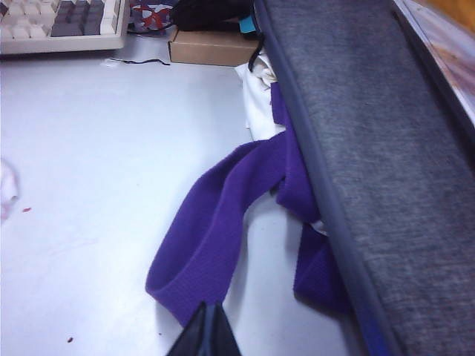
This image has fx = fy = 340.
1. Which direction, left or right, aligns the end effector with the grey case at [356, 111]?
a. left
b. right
b.
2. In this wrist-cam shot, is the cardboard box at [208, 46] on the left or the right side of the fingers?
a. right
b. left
b.
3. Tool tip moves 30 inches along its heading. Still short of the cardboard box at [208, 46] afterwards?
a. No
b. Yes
a.
